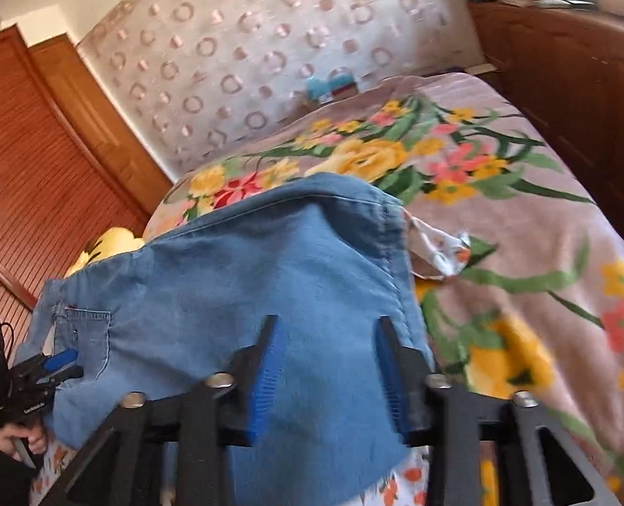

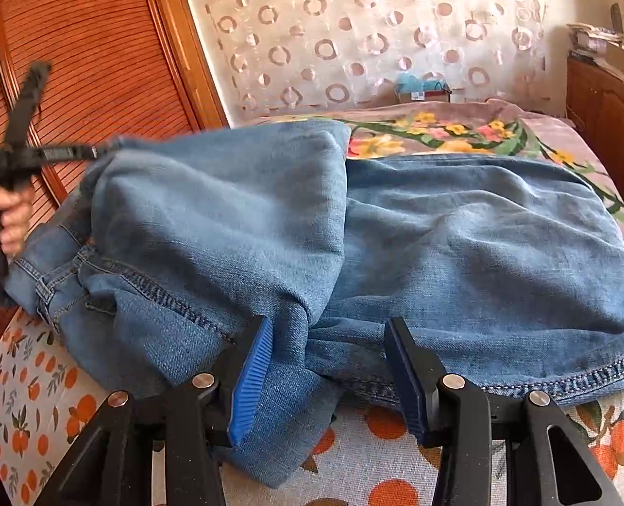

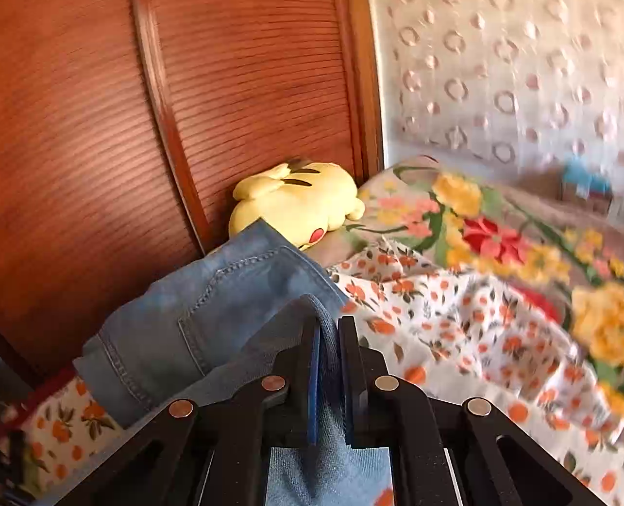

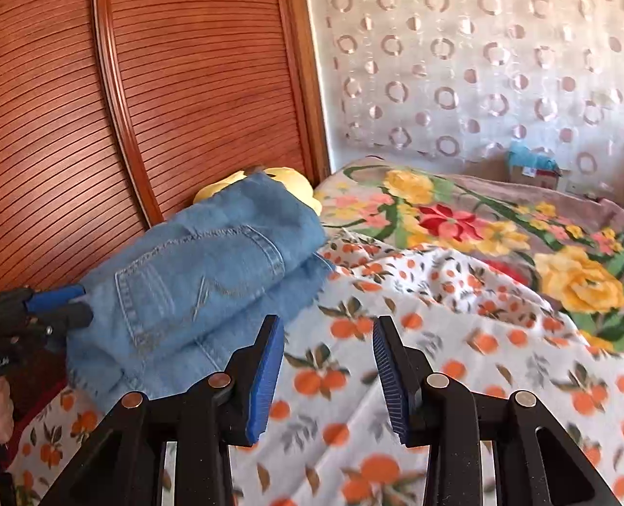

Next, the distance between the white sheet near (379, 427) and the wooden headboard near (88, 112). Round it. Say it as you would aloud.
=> Eighty centimetres
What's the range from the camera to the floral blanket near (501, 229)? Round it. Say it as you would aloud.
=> Eighty-one centimetres
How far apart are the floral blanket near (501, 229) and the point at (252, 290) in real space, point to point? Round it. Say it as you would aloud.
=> Eighty-four centimetres
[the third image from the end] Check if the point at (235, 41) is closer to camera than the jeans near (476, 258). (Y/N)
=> N
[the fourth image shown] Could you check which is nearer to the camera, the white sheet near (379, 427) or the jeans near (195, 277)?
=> The white sheet
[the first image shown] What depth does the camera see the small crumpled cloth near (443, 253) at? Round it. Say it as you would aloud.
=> Forty-one centimetres
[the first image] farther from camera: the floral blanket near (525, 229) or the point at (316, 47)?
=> The point at (316, 47)
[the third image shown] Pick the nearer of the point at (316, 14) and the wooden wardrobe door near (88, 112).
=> The wooden wardrobe door near (88, 112)
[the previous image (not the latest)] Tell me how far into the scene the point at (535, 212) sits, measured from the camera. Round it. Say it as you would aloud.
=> Eighty-five centimetres
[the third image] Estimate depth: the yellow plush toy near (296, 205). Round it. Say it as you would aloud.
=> Seventy-two centimetres
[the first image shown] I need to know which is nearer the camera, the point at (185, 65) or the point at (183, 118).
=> The point at (185, 65)
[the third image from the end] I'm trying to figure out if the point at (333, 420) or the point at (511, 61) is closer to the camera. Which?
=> The point at (333, 420)
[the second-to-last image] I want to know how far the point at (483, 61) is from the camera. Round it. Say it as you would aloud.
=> One hundred twenty-three centimetres
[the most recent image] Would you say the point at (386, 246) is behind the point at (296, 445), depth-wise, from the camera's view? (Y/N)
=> Y
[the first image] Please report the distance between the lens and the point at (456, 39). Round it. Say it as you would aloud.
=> One hundred twenty-nine centimetres
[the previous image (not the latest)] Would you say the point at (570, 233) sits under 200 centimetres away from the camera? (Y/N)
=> Y
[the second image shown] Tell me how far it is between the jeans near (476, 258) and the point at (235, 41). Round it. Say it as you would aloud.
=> Two hundred seventeen centimetres
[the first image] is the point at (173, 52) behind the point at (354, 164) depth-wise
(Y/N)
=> Y
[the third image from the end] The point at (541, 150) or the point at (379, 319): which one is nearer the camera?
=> The point at (379, 319)
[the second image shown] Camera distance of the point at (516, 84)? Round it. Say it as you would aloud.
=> One hundred thirty-one centimetres
